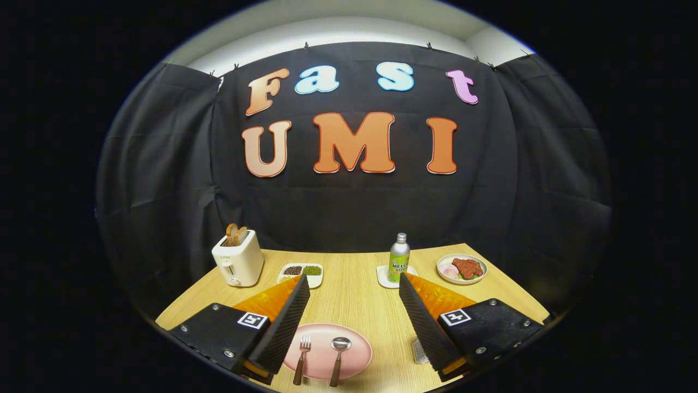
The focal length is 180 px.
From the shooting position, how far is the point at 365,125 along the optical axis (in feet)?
2.369

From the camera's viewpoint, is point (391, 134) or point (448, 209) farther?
point (448, 209)

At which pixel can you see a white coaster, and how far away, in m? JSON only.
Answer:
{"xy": [384, 279], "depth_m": 0.548}

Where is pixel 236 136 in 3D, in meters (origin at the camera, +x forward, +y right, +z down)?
(0.769, -0.647, -0.427)

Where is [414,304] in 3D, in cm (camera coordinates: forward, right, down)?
(9.6, 4.1, 7.7)

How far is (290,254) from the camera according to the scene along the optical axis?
0.749 m

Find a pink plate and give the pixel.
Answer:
(354,341)

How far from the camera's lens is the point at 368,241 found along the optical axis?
33.60 inches

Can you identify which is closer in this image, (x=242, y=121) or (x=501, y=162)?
(x=501, y=162)

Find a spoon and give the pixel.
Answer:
(338, 357)

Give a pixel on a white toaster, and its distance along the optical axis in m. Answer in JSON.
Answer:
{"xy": [238, 262], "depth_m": 0.435}

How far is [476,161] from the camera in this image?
28.34 inches

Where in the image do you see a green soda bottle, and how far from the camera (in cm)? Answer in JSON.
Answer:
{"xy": [399, 259], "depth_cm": 49.3}

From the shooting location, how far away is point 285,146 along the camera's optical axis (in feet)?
2.524

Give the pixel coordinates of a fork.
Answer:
[302, 357]

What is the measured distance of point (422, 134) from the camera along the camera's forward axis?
0.715 metres

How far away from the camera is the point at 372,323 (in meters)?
0.350

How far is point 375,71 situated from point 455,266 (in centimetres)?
105.2

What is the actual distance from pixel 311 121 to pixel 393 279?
2.675ft

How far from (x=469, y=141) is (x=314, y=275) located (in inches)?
38.13

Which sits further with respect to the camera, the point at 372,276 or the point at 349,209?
the point at 349,209

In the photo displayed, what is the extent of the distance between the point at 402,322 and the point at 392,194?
0.603m

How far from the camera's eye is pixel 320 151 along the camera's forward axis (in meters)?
0.765
